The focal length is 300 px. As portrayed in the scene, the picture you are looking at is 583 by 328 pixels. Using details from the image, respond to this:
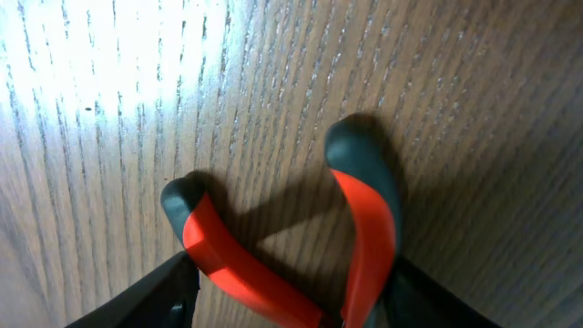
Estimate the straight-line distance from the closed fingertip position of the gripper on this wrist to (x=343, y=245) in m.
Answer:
0.019

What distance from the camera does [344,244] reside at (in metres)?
0.096

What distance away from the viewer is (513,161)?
0.254 feet

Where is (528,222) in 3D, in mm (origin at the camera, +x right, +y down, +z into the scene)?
(68, 17, 85)

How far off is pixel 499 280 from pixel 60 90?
146 millimetres

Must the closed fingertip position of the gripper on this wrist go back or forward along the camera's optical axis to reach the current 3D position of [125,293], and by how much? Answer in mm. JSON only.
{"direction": "back", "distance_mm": 29}

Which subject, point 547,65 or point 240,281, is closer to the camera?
point 547,65

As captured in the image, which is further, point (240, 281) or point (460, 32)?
point (240, 281)

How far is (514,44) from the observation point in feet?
0.215

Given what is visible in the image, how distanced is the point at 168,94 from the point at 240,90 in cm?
2.0

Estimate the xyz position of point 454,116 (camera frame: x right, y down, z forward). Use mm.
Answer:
(40, -12, 74)

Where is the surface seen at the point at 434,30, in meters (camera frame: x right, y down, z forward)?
(0.032, -0.030, 0.066)

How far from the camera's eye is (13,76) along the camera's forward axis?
0.083m

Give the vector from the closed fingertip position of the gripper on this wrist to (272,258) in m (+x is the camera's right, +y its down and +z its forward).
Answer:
(-0.006, -0.001, 0.007)

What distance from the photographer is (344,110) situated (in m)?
0.077

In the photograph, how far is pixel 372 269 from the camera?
0.083 metres

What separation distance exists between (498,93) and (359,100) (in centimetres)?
3.3

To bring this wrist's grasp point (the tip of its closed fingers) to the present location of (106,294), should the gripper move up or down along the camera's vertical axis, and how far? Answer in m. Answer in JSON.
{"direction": "down", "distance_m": 0.021}

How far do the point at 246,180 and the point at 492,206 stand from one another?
72 millimetres

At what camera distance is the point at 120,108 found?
0.083m

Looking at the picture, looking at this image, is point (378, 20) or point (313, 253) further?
point (313, 253)

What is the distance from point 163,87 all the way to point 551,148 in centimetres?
10.3

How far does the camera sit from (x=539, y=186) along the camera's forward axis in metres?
0.080

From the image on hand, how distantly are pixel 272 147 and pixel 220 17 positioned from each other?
3.5 centimetres

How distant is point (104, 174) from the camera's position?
3.72 inches
